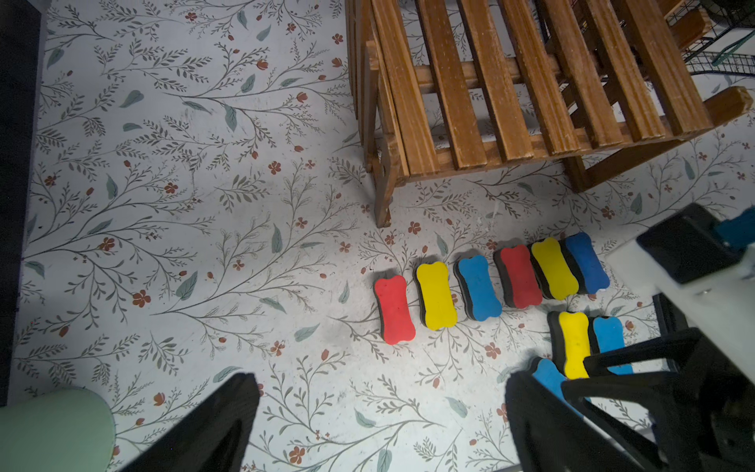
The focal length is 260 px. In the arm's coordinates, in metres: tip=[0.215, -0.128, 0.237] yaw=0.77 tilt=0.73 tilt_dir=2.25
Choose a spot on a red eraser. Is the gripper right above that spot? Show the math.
Red eraser: at (396, 325)
Where the gripper would land: (362, 333)
Gap right in the image ≈ 0.038 m
Gap up in the image ≈ 0.009 m
Image right, in the arm's axes = (cos(yaw), sin(yaw)) = (cos(0.77), sin(0.77)) = (0.718, 0.696)
Image up, in the arm's axes = (-sin(yaw), cos(yaw)) = (-0.696, 0.718)
Move = gap right × image right + gap up × image up = 0.038 × (0.718, 0.696) + 0.009 × (-0.696, 0.718) = (0.021, 0.033) m
New position = tip + move = (0.215, -0.128) + (0.021, 0.033) = (0.236, -0.095) m
Distance to move = √(0.021² + 0.033²) = 0.039 m
Lined up (within 0.02 m)? 0.039 ≥ 0.02, so no
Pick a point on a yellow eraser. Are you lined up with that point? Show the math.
Yellow eraser: at (441, 317)
Where the gripper would land: (362, 333)
Gap right in the image ≈ 0.090 m
Gap up in the image ≈ 0.017 m
Image right, in the arm's axes = (cos(yaw), sin(yaw)) = (cos(0.77), sin(0.77)) = (0.718, 0.696)
Image up, in the arm's axes = (-sin(yaw), cos(yaw)) = (-0.696, 0.718)
Move = gap right × image right + gap up × image up = 0.090 × (0.718, 0.696) + 0.017 × (-0.696, 0.718) = (0.053, 0.075) m
New position = tip + move = (0.215, -0.128) + (0.053, 0.075) = (0.268, -0.053) m
Distance to move = √(0.053² + 0.075²) = 0.092 m
Lined up (within 0.02 m)? 0.092 ≥ 0.02, so no
